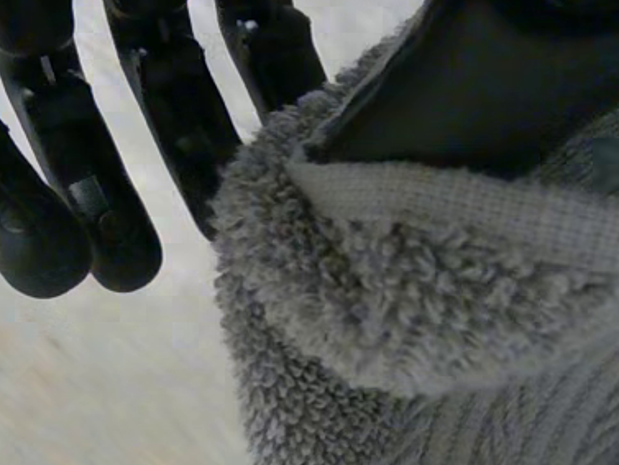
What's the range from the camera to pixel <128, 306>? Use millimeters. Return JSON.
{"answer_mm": 584}
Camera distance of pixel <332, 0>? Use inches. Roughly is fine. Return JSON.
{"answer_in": 28}
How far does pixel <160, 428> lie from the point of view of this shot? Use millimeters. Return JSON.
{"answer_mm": 542}
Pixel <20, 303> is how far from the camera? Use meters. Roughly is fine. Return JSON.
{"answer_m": 0.59}
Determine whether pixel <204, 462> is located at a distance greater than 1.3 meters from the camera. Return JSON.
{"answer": false}
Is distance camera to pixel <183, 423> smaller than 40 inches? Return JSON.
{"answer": true}
